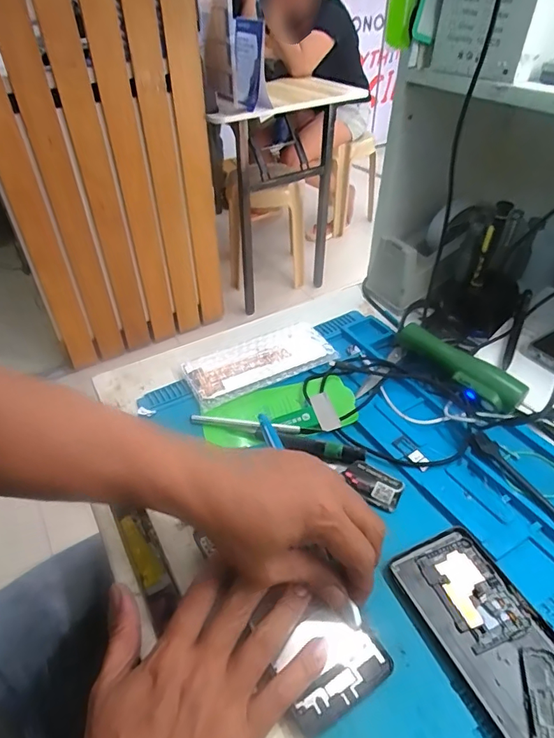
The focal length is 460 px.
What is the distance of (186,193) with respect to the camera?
5.062 feet

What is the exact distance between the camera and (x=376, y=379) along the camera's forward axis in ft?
1.678

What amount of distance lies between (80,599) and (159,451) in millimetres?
336

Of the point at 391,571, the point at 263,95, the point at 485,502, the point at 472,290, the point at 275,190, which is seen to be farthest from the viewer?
the point at 275,190

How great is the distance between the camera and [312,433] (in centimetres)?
45.5

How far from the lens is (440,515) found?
39.4 centimetres

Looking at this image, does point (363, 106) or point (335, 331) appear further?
point (363, 106)

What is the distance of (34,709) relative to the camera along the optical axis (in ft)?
1.442

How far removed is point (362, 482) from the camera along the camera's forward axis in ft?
1.373

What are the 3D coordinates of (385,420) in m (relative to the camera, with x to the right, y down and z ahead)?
(0.108, 0.051, 0.468)

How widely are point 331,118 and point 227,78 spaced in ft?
1.203

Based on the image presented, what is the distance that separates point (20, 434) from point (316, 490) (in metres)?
0.202

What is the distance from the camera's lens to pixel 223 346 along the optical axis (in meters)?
0.568

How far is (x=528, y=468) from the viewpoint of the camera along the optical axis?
0.434 m

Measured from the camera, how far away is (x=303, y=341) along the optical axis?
55.5cm

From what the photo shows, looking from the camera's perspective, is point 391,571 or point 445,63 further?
point 445,63

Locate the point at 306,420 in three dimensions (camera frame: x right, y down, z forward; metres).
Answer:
(0.029, 0.051, 0.467)

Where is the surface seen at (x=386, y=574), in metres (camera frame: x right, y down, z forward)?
(0.083, 0.156, 0.358)

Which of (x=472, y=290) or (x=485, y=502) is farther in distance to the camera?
(x=472, y=290)

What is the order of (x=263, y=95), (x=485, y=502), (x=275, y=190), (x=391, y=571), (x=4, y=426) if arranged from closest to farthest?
(x=4, y=426), (x=391, y=571), (x=485, y=502), (x=263, y=95), (x=275, y=190)

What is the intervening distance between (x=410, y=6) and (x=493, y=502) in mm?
456

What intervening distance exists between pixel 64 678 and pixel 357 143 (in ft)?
7.327

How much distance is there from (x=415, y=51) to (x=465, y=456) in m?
0.398
